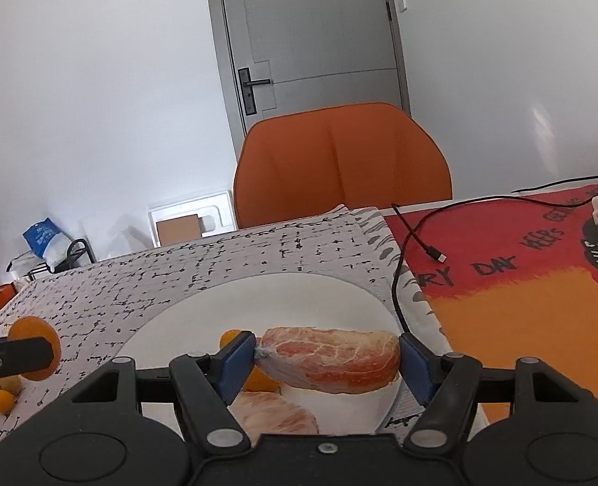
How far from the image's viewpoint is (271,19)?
4.655ft

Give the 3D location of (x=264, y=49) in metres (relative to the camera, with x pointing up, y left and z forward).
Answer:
(0.925, 0.179, 1.477)

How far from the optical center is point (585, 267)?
0.893ft

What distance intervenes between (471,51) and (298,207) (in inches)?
30.54

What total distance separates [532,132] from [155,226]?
1711mm

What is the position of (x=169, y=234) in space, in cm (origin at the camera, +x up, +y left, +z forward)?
(4.8, 68.3, 174.3)

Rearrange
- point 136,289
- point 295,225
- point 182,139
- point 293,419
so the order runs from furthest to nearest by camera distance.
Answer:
point 182,139 > point 295,225 > point 136,289 > point 293,419

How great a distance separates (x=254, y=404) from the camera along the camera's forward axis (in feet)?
0.605

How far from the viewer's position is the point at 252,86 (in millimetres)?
1543

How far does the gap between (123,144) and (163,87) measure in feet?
1.204

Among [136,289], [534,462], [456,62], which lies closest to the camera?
[534,462]

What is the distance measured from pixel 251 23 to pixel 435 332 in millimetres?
1669

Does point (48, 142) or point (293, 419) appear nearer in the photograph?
point (293, 419)

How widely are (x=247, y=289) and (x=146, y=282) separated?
0.201 meters

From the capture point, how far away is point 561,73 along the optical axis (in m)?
0.533

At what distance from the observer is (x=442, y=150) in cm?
130.8

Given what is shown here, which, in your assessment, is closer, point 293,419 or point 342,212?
point 293,419

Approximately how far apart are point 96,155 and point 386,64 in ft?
5.191

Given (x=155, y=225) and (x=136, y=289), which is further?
(x=155, y=225)

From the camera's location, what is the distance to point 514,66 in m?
0.697

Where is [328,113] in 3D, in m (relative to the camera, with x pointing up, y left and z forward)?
(0.313, -0.068, 0.795)

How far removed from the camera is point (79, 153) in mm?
1614

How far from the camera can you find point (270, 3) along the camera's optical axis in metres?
1.385
